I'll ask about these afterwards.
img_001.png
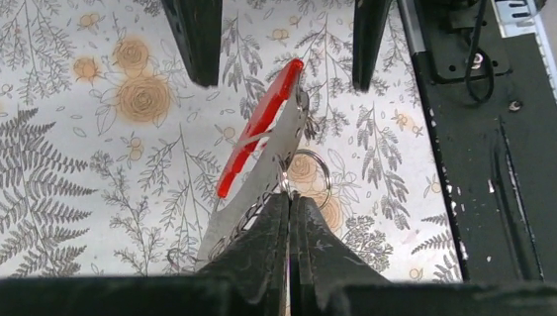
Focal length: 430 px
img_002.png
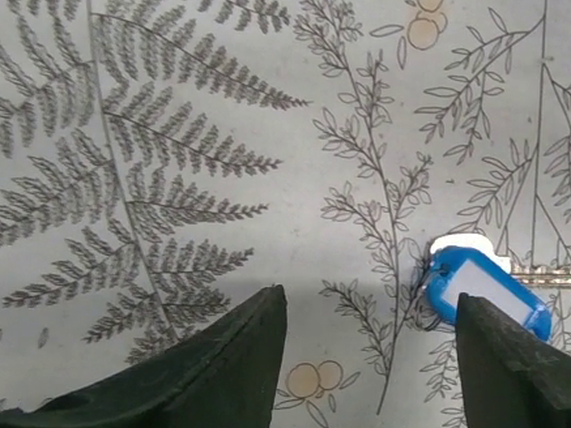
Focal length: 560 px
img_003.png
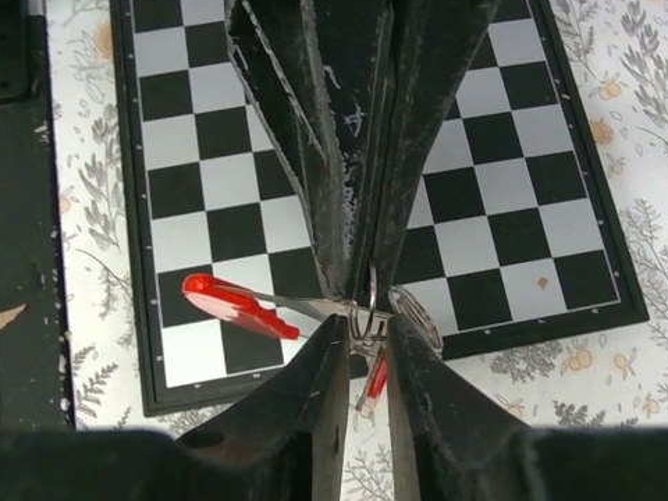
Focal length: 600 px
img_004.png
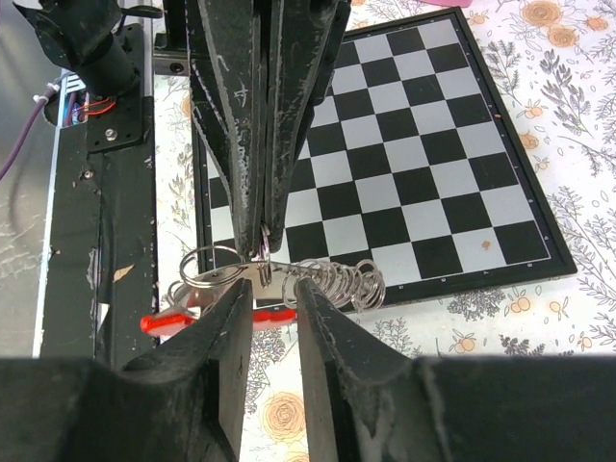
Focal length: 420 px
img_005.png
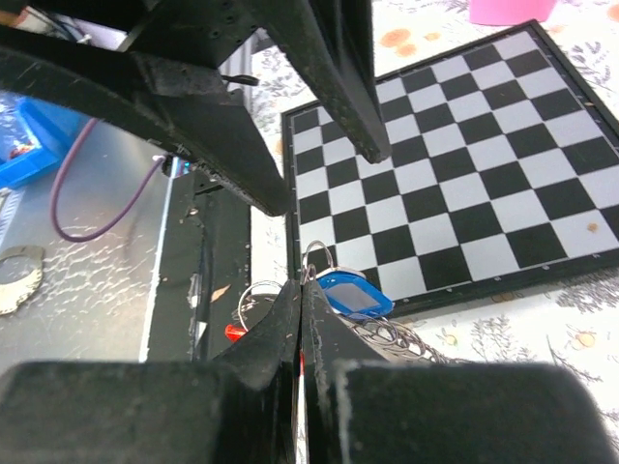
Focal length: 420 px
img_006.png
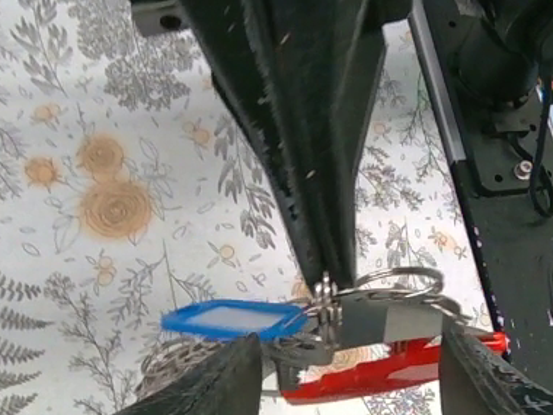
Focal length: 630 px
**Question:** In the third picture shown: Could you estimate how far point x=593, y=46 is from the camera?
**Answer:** 44.6 cm

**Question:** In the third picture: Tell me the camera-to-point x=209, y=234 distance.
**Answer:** 39.1 cm

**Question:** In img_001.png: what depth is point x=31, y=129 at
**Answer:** 35.2 cm

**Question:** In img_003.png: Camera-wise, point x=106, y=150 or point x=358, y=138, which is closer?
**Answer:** point x=358, y=138

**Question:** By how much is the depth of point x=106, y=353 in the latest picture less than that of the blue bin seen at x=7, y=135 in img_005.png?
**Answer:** 35.7 cm

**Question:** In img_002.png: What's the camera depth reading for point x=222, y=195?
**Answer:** 15.6 cm

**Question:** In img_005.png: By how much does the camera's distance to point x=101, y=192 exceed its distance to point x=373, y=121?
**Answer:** 49.4 cm

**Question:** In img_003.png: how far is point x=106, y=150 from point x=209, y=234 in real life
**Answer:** 10.8 cm

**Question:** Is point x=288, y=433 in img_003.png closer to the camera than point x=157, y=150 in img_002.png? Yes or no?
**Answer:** yes

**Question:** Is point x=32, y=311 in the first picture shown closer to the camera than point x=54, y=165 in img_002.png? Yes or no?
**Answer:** yes

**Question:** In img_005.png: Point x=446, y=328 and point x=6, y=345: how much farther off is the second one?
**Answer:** 19.1 cm

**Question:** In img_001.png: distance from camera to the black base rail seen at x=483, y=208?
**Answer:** 34.6 cm

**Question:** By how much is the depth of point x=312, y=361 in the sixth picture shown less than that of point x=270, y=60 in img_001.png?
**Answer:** 21.2 cm

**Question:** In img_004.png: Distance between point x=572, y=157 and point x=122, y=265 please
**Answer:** 45.5 cm

